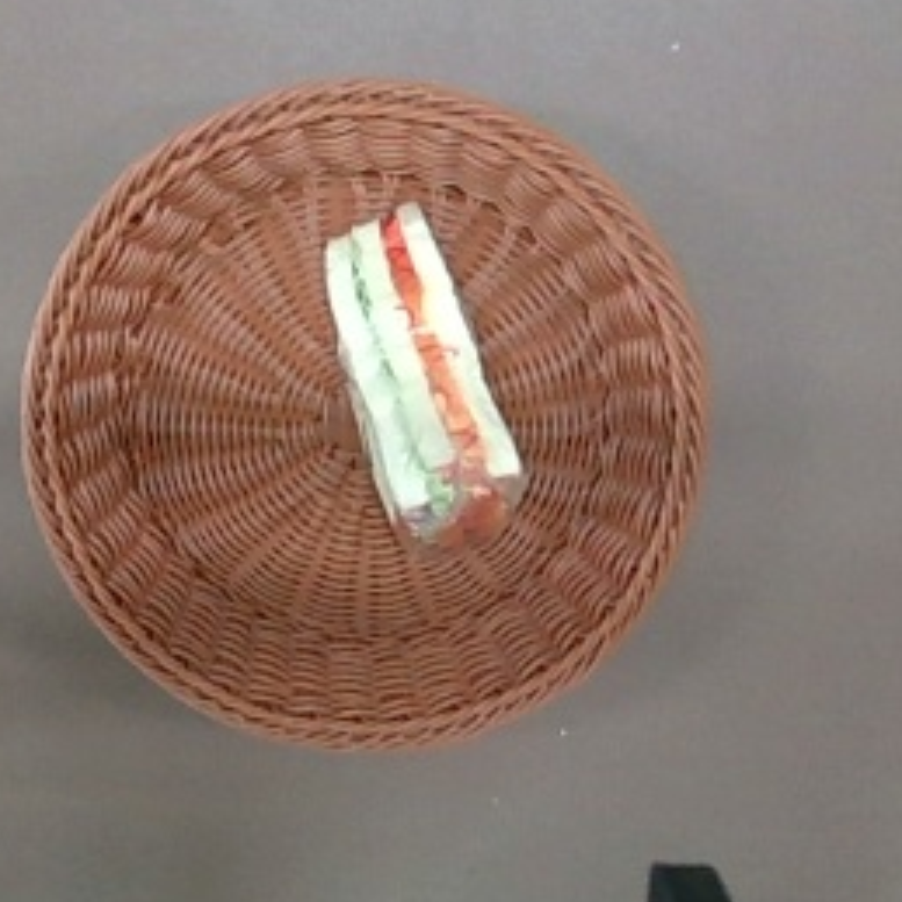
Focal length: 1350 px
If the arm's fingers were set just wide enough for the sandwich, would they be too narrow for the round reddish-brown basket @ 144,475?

Yes.

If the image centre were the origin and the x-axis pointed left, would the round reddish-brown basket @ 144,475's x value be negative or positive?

Positive.

